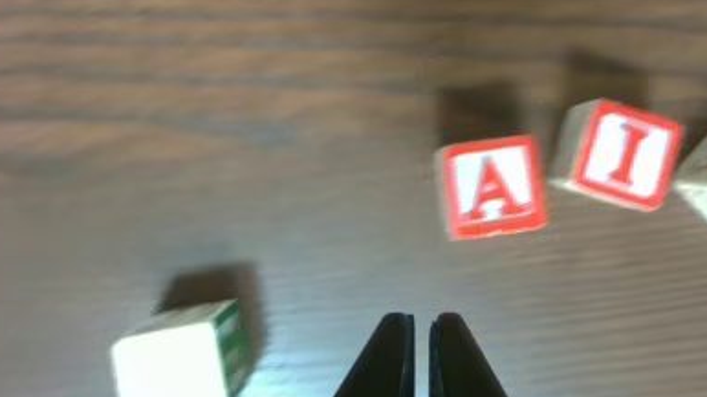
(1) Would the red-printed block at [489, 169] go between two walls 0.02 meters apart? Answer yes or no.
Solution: No.
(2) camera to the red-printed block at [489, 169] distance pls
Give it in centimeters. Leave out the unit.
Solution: 19
